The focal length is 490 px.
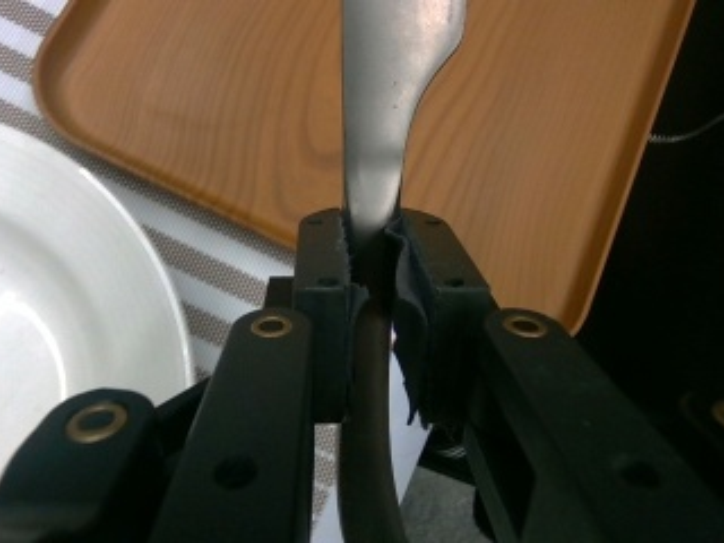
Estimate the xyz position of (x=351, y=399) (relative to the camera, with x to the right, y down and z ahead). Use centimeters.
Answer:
(-0.2, 2.4, 9.3)

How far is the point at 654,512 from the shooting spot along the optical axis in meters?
0.047

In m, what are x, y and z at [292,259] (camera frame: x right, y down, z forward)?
(-0.032, -0.006, 0.221)

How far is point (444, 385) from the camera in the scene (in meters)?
0.085

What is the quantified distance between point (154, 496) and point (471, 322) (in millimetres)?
54

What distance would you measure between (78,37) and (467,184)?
19.0cm

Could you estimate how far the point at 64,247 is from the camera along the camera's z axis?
0.176 m

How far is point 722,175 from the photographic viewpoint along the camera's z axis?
0.860ft

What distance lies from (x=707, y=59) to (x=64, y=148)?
33.9 cm

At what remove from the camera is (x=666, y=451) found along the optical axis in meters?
0.054

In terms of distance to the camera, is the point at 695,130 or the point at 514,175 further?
the point at 695,130

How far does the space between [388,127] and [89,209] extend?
0.132 metres

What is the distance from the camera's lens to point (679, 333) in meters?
0.264

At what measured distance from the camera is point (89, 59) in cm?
21.1

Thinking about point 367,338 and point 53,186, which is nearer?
point 367,338

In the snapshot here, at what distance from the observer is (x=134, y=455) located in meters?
0.054

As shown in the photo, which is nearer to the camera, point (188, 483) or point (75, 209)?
point (188, 483)
